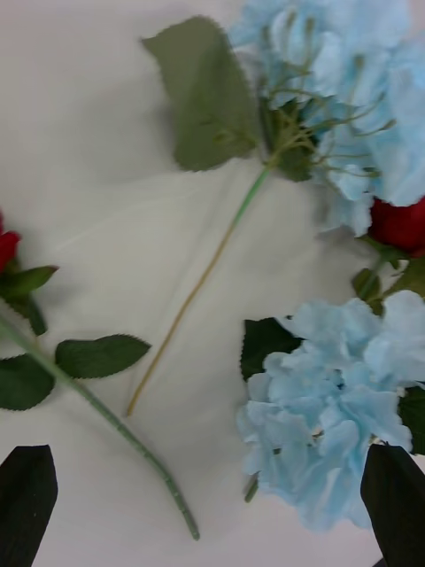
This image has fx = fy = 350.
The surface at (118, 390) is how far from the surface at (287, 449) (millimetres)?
120

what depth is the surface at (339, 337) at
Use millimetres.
242

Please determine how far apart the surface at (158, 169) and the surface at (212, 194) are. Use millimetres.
43

